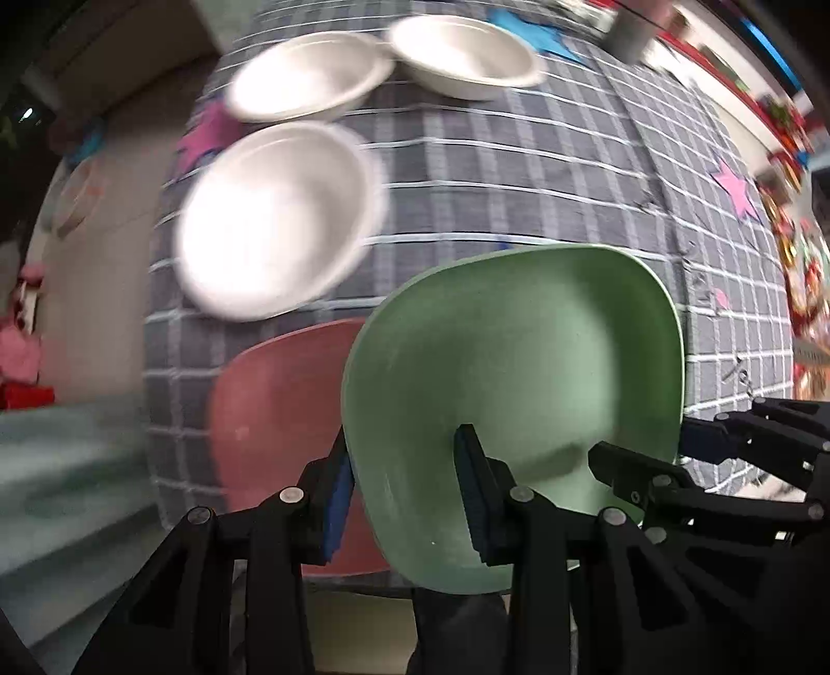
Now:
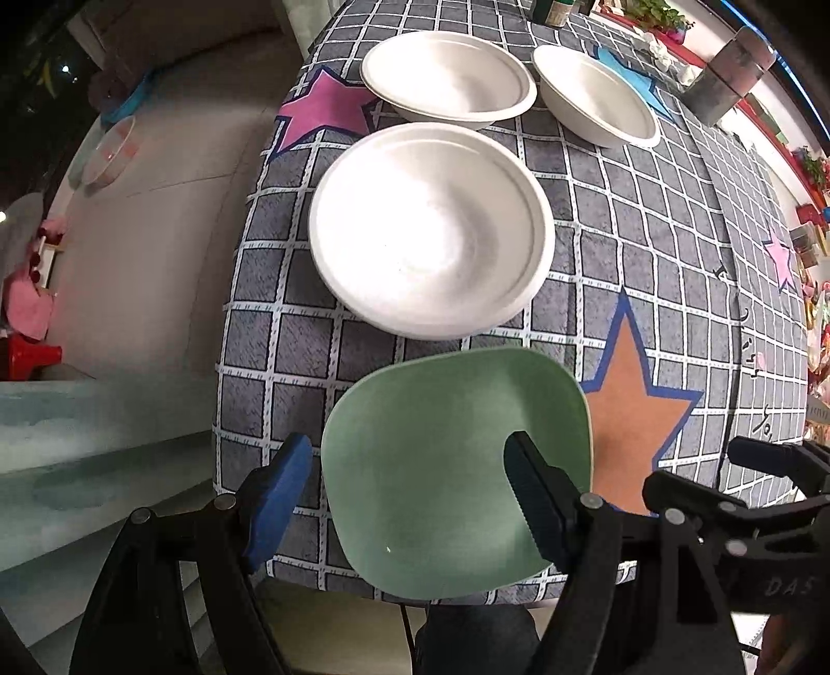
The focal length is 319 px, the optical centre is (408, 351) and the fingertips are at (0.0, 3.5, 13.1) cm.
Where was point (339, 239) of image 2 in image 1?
[206, 251]
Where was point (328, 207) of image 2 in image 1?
[193, 225]
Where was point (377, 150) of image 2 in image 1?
[231, 164]
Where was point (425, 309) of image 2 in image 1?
[286, 294]
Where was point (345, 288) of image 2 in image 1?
[207, 293]
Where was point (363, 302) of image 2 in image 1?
[221, 302]
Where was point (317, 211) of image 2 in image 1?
[184, 231]
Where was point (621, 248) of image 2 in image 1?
[503, 196]
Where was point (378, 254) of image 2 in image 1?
[241, 255]
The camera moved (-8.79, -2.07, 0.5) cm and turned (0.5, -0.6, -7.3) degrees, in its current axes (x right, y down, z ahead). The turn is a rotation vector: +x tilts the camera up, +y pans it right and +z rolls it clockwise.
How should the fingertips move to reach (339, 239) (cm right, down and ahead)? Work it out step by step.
In image 1: (206, 251)
Lens distortion: too large to triangulate
Estimated depth ≈ 17.1 cm
Right of the camera ≈ -3.9 cm
Down from the camera ≈ -6.4 cm
From the fingertips = (right, down, depth) - fingertips = (-3.9, -6.4, 17.1) - (0.0, 3.5, 13.1) = (-3.9, -9.9, 4.0) cm
If I closed now, would that point be between the fingertips? no
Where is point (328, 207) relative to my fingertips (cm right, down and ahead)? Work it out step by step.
In image 1: (193, 225)
Lens distortion: too large to triangulate
Estimated depth ≈ 16.4 cm
Right of the camera ≈ -4.6 cm
Down from the camera ≈ -8.2 cm
From the fingertips = (right, down, depth) - fingertips = (-4.6, -8.2, 16.4) - (0.0, 3.5, 13.1) = (-4.6, -11.7, 3.3) cm
If I closed now, would that point be between the fingertips? no
